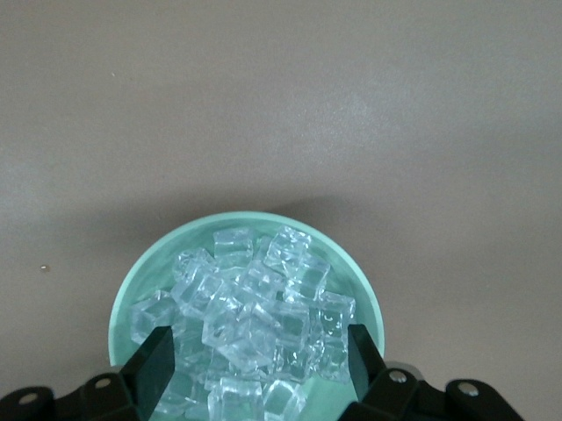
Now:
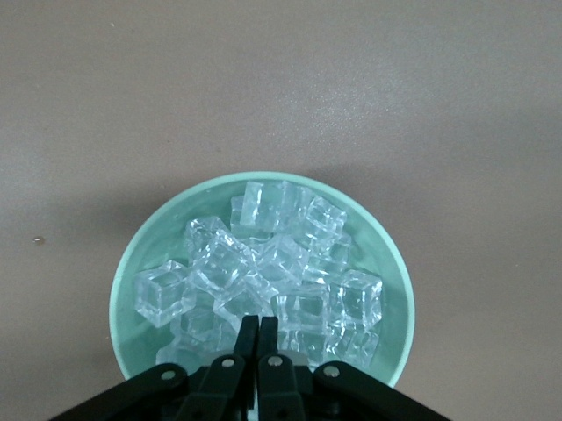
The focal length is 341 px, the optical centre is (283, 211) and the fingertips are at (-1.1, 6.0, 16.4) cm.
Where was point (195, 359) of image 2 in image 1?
[188, 379]
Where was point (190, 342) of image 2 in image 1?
[182, 364]
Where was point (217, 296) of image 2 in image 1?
[204, 320]
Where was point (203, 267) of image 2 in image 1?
[188, 297]
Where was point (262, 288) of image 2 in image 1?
[240, 314]
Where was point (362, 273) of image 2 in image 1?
[337, 295]
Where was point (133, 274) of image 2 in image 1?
[128, 304]
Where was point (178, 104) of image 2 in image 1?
[172, 144]
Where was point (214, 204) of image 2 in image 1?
[200, 237]
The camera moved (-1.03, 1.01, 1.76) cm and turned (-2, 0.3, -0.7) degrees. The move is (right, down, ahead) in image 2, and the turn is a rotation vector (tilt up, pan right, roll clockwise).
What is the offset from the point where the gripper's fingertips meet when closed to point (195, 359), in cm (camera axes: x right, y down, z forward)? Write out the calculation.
Same point in image 1: (188, 379)
Lens distortion: small
Without the rotation = (188, 379) rotated by (2, -0.3, 0.7) degrees = (186, 364)
Parallax in x = 186 - 195 = -9 px, too small to triangulate
Estimated depth ≈ 16.7 cm
Right of the camera = (x - centre x) * depth / focal length = (195 - 283) * 16.7 / 341 = -4.3 cm
Down from the camera = (y - centre y) * depth / focal length = (359 - 211) * 16.7 / 341 = 7.2 cm
Offset = (right, down, depth) - fingertips = (-4.3, 7.2, 16.7) - (-1.1, 6.0, 16.4) = (-3.2, 1.2, 0.3) cm
Is that point where the fingertips would close? maybe
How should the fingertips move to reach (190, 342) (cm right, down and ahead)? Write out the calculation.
Same point in image 1: (182, 364)
Lens distortion: small
Without the rotation = (182, 364) rotated by (2, -0.3, 0.7) degrees = (180, 349)
Parallax in x = 180 - 190 = -10 px
Pixels from centre = 180 - 283 = -103 px
Depth = (focal length * move right - pixels from centre * move ahead) / parallax = (341 * (-1.03) - (-103) * 1.76) / (-10) = (-351.23 - (-181.28)) / (-10) = -169.95 / (-10) = 17.0 cm
Right of the camera = (x - centre x) * depth / focal length = (190 - 283) * 17.0 / 341 = -4.6 cm
Down from the camera = (y - centre y) * depth / focal length = (342 - 211) * 17.0 / 341 = 6.5 cm
Offset = (right, down, depth) - fingertips = (-4.6, 6.5, 17.0) - (-1.1, 6.0, 16.4) = (-3.5, 0.5, 0.6) cm
Is that point where the fingertips would close? maybe
